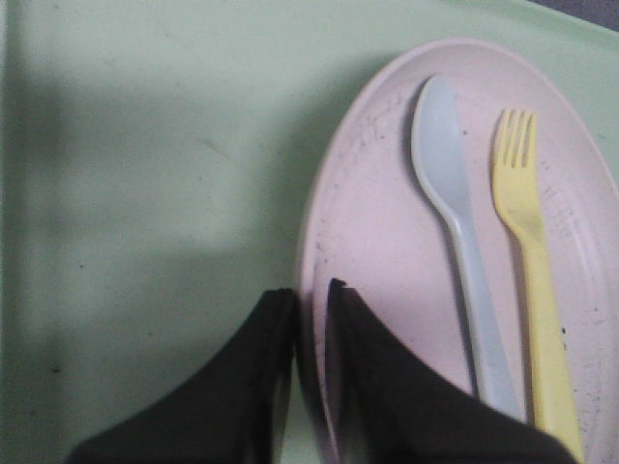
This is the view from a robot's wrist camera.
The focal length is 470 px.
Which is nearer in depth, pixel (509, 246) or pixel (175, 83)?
Pixel (175, 83).
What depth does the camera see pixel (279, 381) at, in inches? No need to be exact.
4 inches.
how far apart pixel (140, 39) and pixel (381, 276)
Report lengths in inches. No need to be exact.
5 inches.
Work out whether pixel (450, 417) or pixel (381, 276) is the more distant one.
Pixel (381, 276).
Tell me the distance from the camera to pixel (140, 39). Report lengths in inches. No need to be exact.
6 inches.
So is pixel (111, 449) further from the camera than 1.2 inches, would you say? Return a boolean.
True
